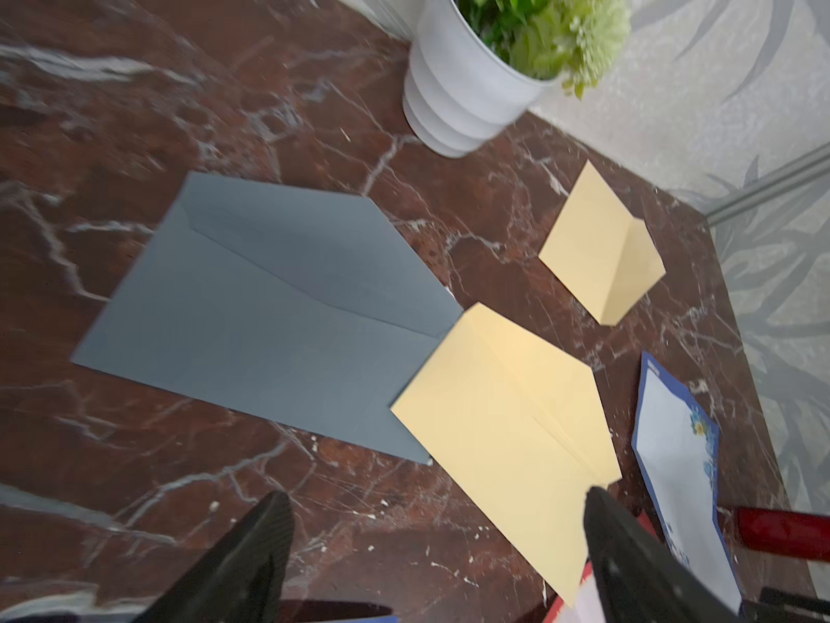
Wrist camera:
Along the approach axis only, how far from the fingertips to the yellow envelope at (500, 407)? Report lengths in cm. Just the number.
18.0

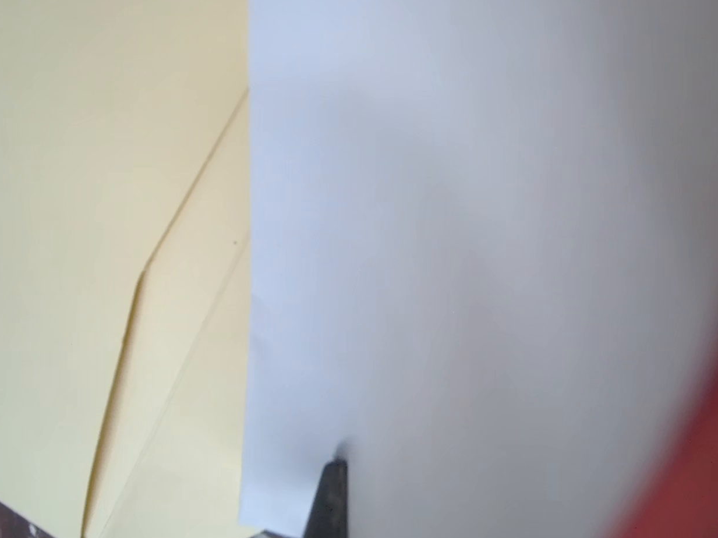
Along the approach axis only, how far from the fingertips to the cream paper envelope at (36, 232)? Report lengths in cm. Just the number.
3.9

